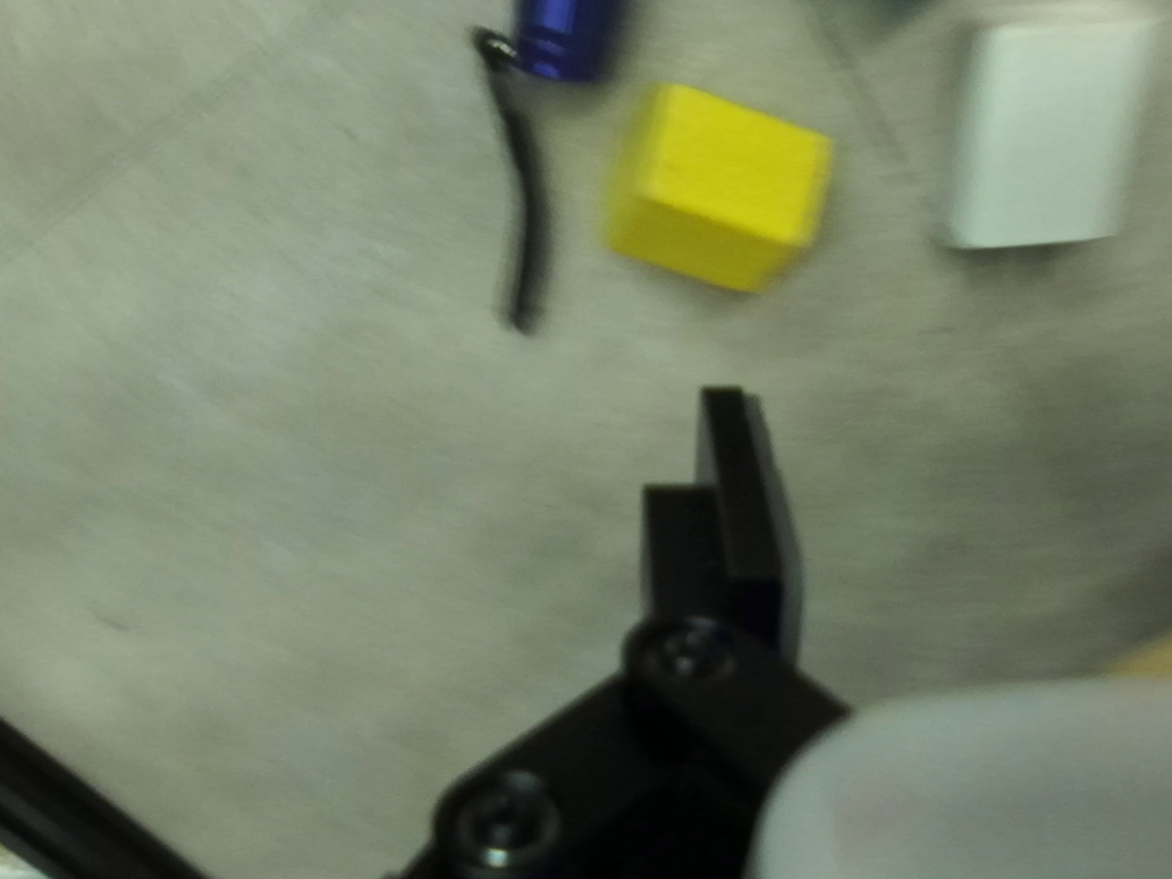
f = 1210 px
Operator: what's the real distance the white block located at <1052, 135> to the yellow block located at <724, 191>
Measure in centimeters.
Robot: About 8.1cm, straight-line.
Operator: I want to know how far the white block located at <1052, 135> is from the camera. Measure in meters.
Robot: It's roughly 0.283m from the lens.
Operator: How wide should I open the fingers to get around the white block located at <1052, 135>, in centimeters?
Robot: Something like 4.2cm.
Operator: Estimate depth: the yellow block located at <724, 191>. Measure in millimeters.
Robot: The depth is 268mm.
